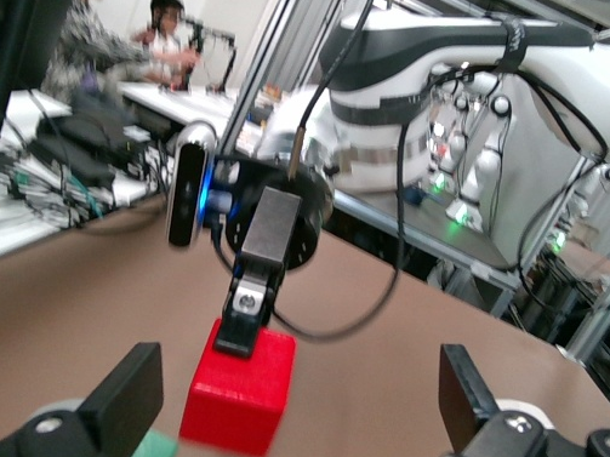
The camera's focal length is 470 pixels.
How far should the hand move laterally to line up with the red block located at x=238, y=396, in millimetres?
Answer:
27 millimetres left
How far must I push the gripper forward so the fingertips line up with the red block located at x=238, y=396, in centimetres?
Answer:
roughly 2.0 centimetres
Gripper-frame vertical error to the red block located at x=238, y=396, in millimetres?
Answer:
28 millimetres down
